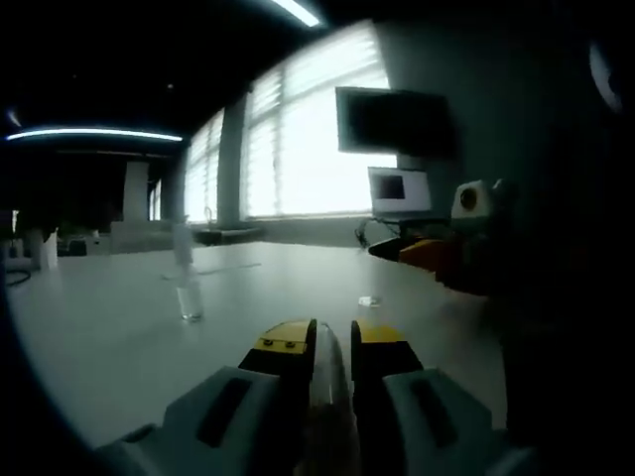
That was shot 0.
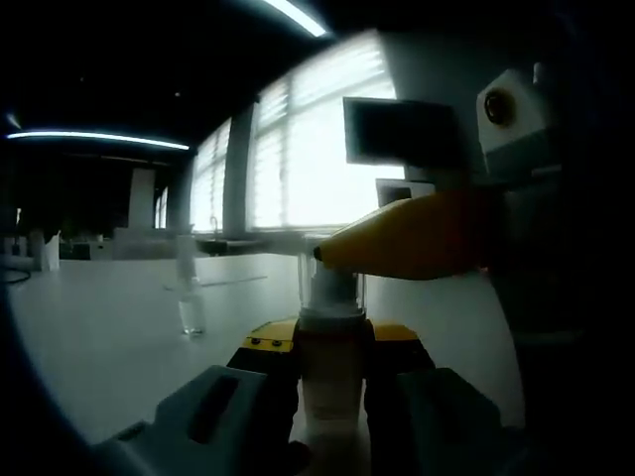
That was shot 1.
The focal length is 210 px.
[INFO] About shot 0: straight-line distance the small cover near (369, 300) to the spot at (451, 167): 39.1 inches
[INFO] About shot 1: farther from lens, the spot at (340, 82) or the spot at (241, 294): the spot at (340, 82)
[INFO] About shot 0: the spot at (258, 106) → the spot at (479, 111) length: 89.7 inches
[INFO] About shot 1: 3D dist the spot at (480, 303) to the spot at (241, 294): 18.3 inches
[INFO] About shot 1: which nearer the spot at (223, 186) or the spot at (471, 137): the spot at (471, 137)
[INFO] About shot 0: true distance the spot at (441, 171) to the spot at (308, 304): 41.1 inches
